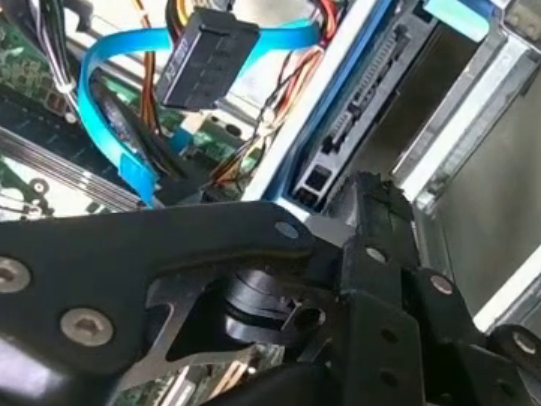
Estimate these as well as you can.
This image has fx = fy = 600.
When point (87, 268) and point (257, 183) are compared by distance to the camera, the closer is point (87, 268).
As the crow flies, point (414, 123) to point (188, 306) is 3.7 in.
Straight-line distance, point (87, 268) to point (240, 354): 1.5 in.
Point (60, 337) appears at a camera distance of 2.7 in.
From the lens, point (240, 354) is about 4.3 in away.
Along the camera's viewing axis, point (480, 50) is 6.1 in out.
